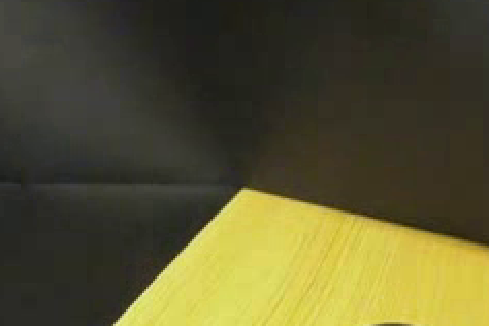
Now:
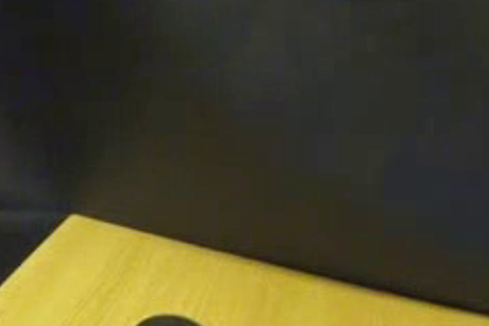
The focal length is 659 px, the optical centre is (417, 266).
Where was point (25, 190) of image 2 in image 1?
[180, 158]
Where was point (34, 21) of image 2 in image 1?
out of view
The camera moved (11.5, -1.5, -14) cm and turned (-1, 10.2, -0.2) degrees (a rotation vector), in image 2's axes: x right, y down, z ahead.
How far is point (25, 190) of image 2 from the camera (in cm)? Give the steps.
Match in image 1: (180, 158)
Lens distortion: too large to triangulate
Depth by eye: about 46.6 cm
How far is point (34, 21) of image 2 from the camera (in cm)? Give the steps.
Match in image 1: out of view, so can't triangulate
Depth by eye: about 39.0 cm
